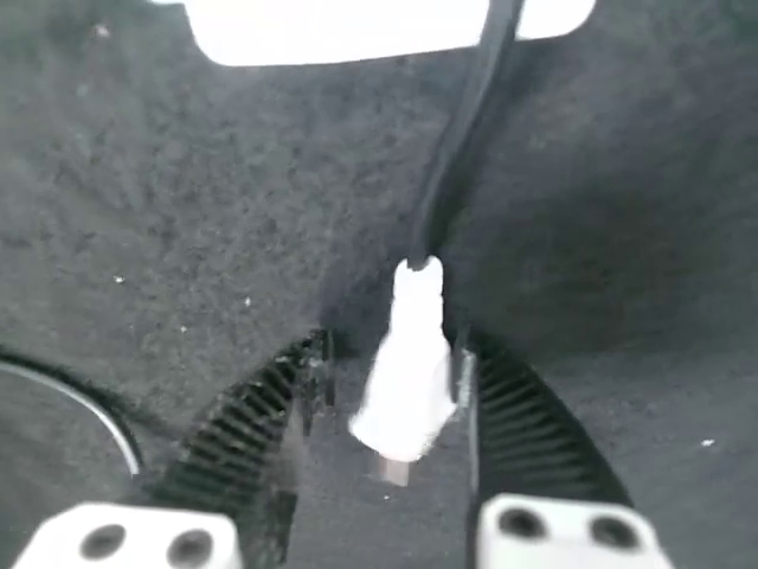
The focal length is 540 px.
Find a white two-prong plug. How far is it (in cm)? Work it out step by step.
Position in the image: (409, 366)
Edge pixels: (373, 358), (453, 382)
Span in pixels = √((453 - 373)² + (382 - 358)²) = 84 px
Physical span ≈ 1.8 cm
Distance from the camera = focal length · physical span / span in pixels = 540 · 1.8 / 84 = 11.6 cm
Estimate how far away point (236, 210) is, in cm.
10.1
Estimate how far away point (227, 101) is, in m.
0.089
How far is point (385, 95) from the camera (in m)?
0.087
